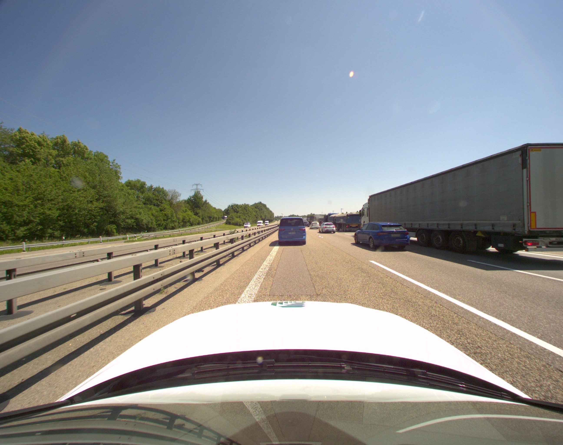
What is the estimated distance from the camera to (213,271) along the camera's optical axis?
6760 millimetres

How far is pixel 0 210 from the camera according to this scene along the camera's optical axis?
80.7 feet

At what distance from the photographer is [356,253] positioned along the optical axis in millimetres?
10060

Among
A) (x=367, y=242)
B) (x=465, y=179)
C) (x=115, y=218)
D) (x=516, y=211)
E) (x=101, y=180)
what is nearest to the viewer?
(x=516, y=211)

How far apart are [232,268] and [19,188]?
1474 inches

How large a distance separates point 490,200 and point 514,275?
12.2 feet

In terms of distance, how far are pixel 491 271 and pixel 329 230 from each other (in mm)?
20873

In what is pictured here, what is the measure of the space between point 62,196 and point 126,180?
37266mm

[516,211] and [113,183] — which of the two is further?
[113,183]

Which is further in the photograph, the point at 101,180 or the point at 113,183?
the point at 113,183

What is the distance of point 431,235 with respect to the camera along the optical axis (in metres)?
11.8

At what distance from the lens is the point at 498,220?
7.70m

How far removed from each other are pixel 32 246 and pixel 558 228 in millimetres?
40315

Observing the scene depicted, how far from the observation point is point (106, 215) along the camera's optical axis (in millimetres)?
39179

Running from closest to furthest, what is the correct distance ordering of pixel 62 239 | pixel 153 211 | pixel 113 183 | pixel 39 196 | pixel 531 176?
pixel 531 176, pixel 39 196, pixel 62 239, pixel 113 183, pixel 153 211

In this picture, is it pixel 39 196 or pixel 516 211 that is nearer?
pixel 516 211

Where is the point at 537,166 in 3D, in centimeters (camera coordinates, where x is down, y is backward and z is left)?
(-174, -675, -808)

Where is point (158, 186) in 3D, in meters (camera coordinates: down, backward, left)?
(-10.97, -67.54, 40.60)

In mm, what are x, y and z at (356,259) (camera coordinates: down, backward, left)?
(1493, -8447, -2846)

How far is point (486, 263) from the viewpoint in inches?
286

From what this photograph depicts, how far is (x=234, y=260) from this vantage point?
28.5 ft

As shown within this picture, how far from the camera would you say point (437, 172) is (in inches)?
428

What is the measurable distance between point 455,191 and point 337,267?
24.0 feet
